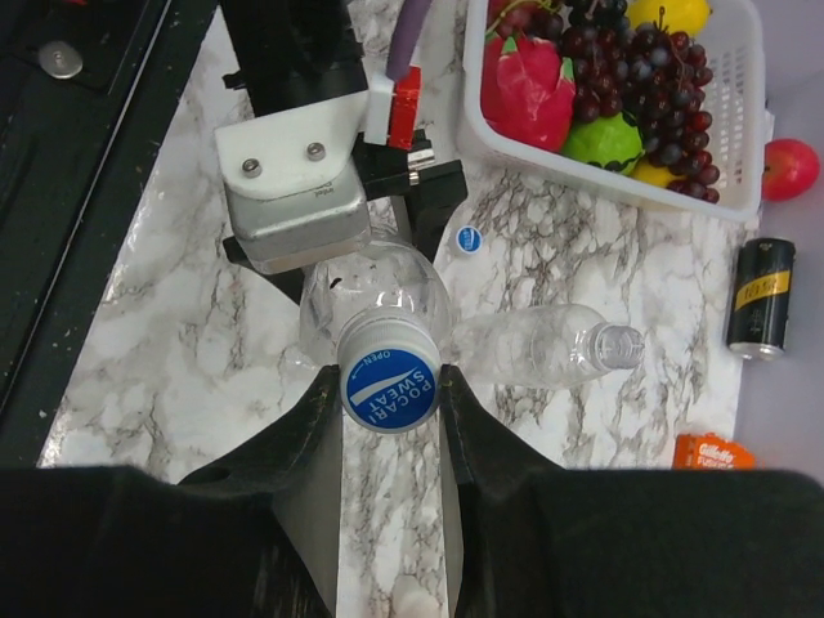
If the robot's other arm moved the green fruit at 608,142 into line with this gripper, toward which side of the image would it move it?
A. left
B. right

A. left

If the robot picked up the green fruit at 608,142, which way would it have to carry it in the image to reach the blue-and-white bottle cap at 468,237, down or up?
A. up
B. down

B. down

Lateral avoidance of the blue-and-white bottle cap at 468,237: which direction should the gripper move?
A. left
B. right

A. left

